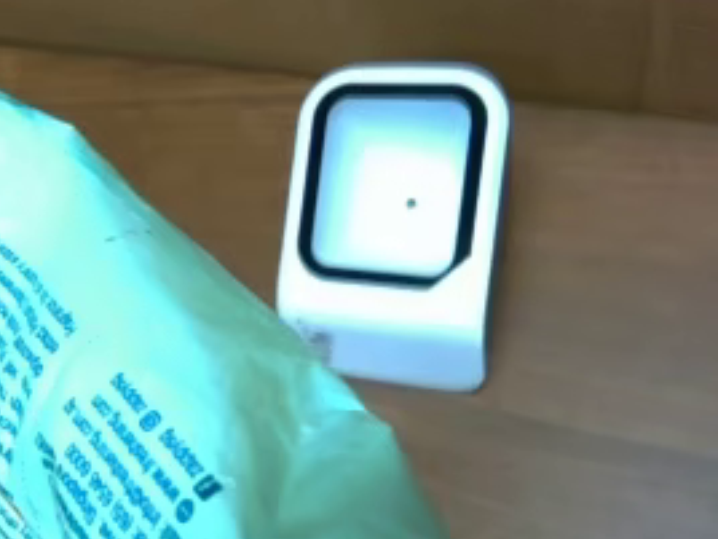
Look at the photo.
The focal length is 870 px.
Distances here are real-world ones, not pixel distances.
Pixel (716,68) and pixel (309,521) sit about 39 cm from each other.
Pixel (716,68) is more remote from the camera than pixel (309,521) by 34 cm.
Measured point to point, pixel (443,28) and pixel (416,374) are 17 cm apart.
The camera sees pixel (416,374) at a depth of 40 cm.
The depth at pixel (395,419) is 41 cm.
The camera is separated from pixel (531,28) by 43 cm.
